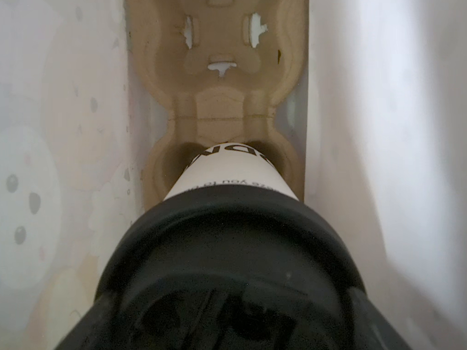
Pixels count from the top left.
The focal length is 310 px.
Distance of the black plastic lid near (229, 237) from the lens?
83 mm
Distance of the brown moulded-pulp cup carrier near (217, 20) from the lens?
189 mm
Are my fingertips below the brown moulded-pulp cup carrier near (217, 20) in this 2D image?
yes
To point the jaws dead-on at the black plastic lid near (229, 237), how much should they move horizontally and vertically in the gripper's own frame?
0 mm right, then 25 mm up
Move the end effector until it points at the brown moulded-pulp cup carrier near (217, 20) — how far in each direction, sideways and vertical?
7 mm left, then 58 mm up
